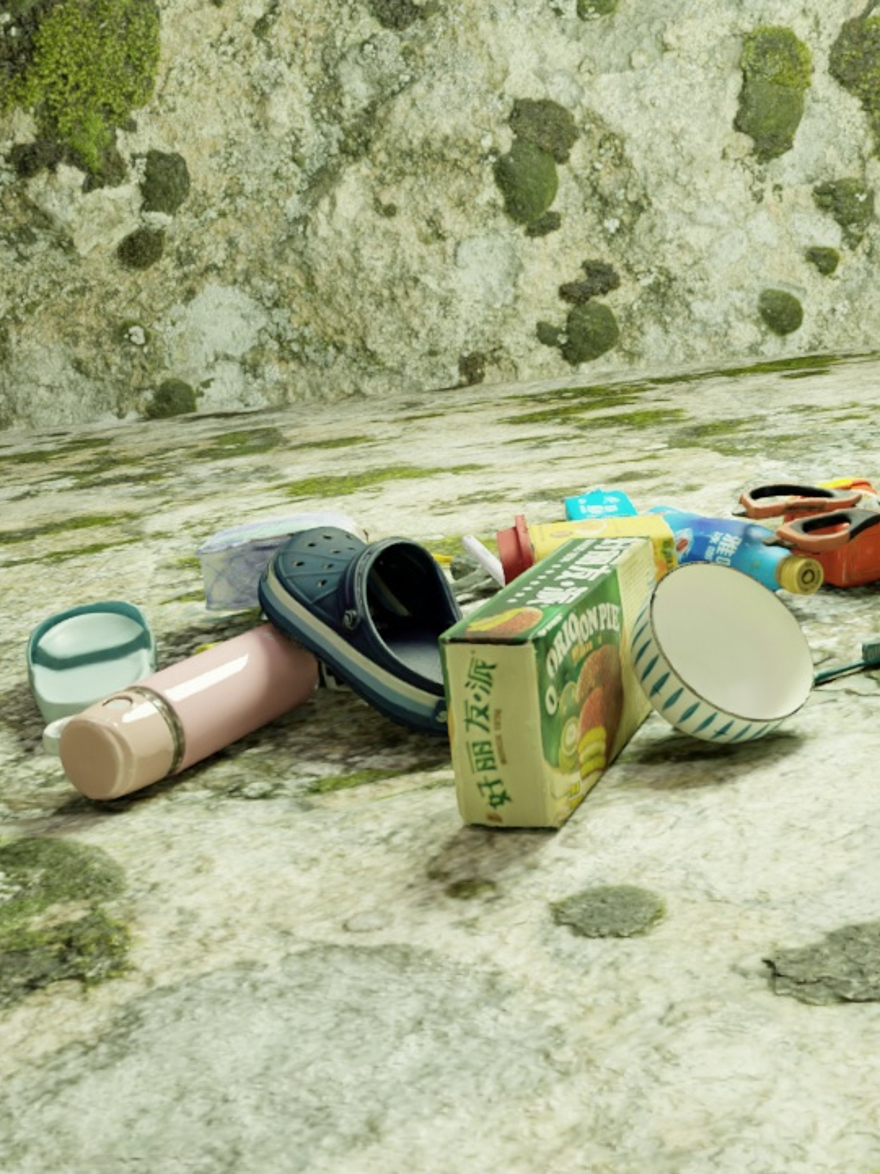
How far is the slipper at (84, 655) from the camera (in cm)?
116.5
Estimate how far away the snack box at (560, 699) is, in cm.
91.6
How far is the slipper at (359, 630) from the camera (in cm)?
103.9
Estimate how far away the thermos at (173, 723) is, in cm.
100.8
